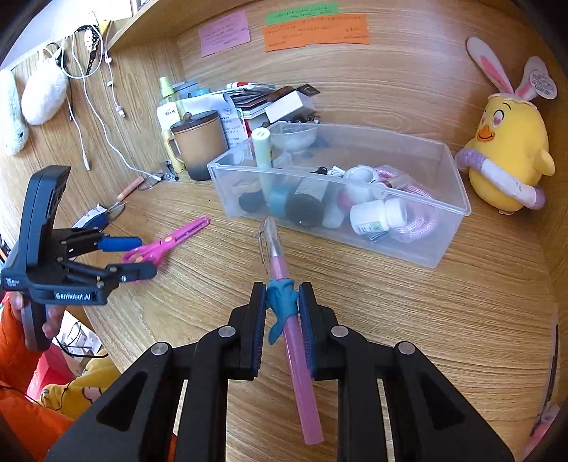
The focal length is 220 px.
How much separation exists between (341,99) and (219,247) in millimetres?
347

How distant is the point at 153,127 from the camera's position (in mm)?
429

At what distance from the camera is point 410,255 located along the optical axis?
0.585 ft

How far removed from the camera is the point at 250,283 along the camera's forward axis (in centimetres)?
19.9

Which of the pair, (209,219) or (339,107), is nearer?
(209,219)

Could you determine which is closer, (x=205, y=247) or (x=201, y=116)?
(x=205, y=247)

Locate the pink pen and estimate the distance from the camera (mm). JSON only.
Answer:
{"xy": [293, 320], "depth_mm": 109}

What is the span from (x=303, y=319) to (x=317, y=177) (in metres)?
0.120

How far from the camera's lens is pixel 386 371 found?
60 millimetres

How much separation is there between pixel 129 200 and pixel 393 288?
508mm

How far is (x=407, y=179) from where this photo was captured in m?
0.237

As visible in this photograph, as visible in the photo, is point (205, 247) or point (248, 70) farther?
point (248, 70)

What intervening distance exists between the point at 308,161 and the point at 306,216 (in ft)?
0.551

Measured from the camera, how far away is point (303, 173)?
182mm

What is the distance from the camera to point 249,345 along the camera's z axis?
0.073 meters

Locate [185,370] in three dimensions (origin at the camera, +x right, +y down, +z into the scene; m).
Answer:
(-0.034, 0.048, 0.063)

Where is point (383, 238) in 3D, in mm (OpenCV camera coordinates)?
(95, 3, 184)

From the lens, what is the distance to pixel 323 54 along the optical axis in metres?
0.298
